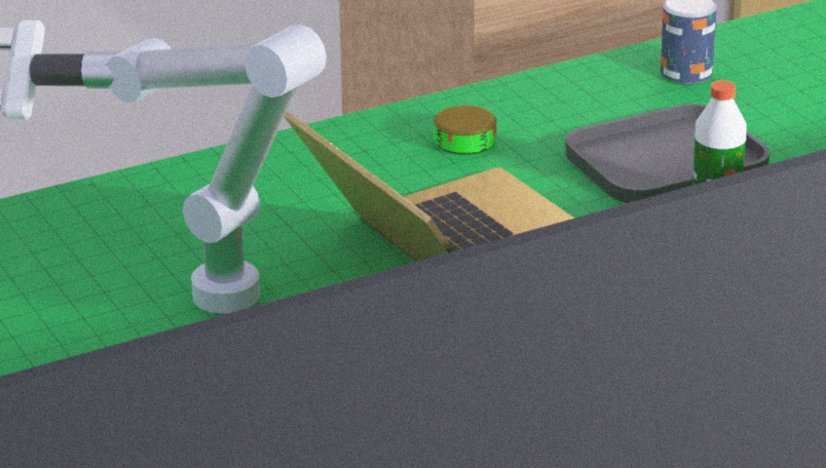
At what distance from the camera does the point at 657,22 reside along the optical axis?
4356 millimetres

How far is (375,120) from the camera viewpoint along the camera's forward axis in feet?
10.64

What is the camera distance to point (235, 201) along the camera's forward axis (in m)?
2.74

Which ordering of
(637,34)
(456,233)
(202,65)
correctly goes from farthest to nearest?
(637,34), (456,233), (202,65)

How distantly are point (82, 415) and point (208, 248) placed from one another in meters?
0.47

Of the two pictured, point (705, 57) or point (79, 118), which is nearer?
point (705, 57)

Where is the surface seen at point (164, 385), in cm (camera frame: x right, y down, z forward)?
(-25.0, 15.2, 237.6)

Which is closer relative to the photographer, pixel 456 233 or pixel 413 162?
pixel 456 233

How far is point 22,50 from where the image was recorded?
2.96 meters

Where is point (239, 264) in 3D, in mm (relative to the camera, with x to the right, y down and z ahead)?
(-205, 36, 2797)

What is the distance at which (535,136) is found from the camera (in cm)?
319.7

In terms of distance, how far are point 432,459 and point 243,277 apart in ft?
1.21

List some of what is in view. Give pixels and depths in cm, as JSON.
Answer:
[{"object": "can", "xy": [465, 130], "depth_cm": 313.9}, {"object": "tray", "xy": [646, 152], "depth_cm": 314.8}]

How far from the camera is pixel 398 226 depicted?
281.1 cm

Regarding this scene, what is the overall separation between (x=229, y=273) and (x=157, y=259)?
0.16 meters

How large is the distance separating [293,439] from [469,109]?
32.54 inches

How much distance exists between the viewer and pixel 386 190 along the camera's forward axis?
2.70m

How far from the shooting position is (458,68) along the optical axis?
13.970 feet
